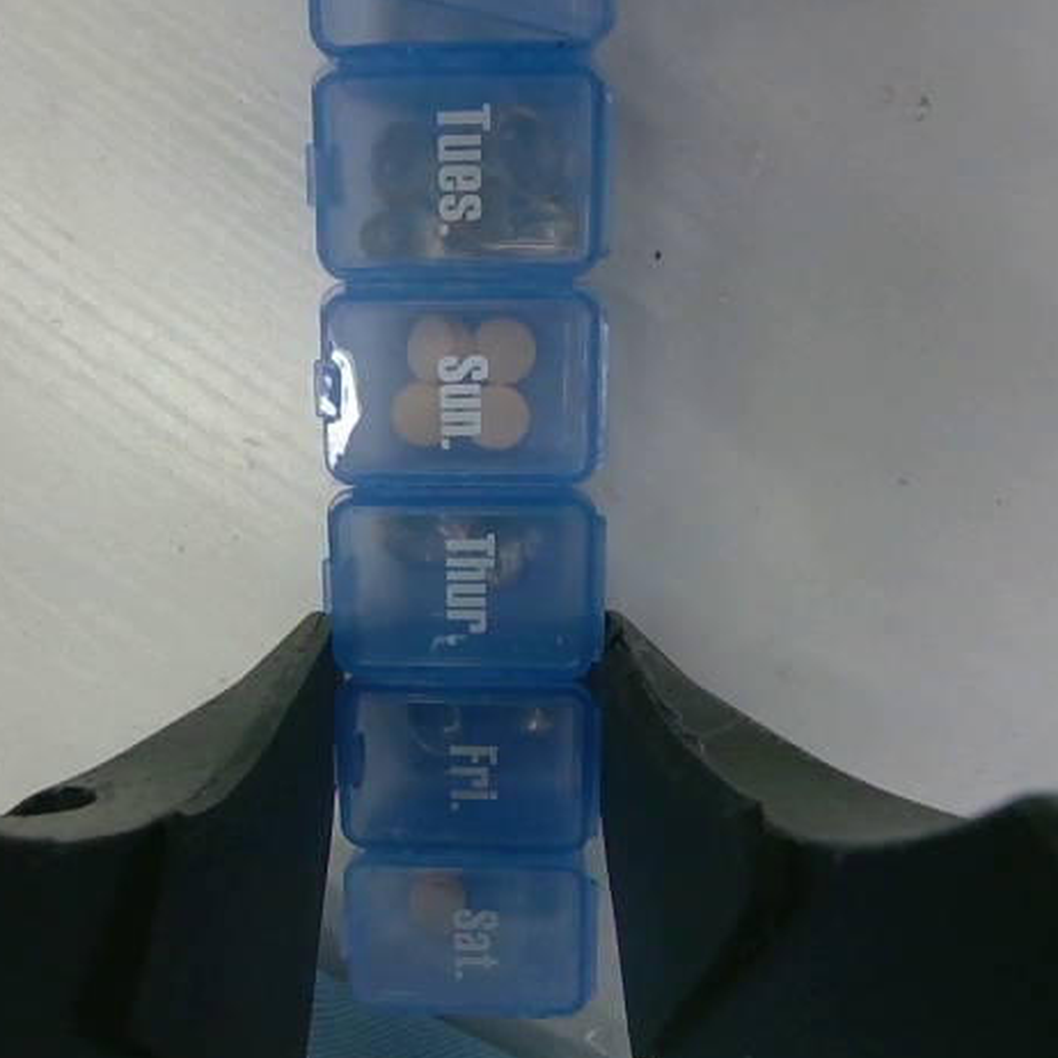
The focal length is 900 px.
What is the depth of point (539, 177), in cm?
11.6
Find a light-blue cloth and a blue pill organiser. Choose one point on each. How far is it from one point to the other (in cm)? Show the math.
Light-blue cloth: at (351, 1040), depth ≈ 15.3 cm
Blue pill organiser: at (452, 587), depth ≈ 12.5 cm
Gap in the image plane ≈ 8.2 cm
Depth gap = 15.3 - 12.5 = 2.8 cm
Total distance = sqrt(gap in the image plane^2 + depth gap^2) = sqrt(8.2^2 + 2.8^2) = 8.7 cm
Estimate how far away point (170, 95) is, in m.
0.14
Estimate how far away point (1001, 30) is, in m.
0.13
